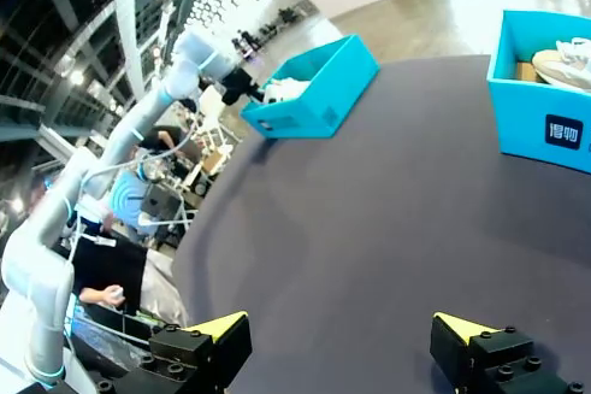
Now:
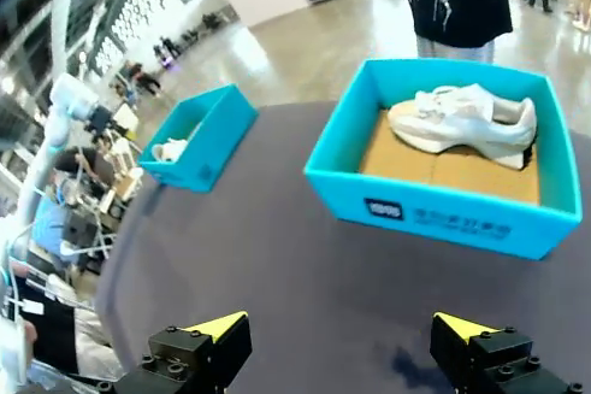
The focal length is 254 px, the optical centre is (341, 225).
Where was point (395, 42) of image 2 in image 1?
[479, 31]
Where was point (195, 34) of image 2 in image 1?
[273, 28]
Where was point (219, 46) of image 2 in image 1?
[300, 38]
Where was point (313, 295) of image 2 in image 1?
[485, 233]
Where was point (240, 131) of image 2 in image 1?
[364, 82]
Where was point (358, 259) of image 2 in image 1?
[531, 193]
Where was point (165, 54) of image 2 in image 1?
[245, 47]
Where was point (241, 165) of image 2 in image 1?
[371, 111]
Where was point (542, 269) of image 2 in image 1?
out of view
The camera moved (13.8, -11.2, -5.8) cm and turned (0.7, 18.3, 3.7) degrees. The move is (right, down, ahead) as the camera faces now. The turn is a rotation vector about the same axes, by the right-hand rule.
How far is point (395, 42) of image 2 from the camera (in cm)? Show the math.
Same point in image 1: (479, 31)
Lens distortion: too large to triangulate
Estimated depth ≈ 214.9 cm
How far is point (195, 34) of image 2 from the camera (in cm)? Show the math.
Same point in image 1: (273, 28)
Lens distortion: too large to triangulate
Estimated depth ≈ 459.3 cm
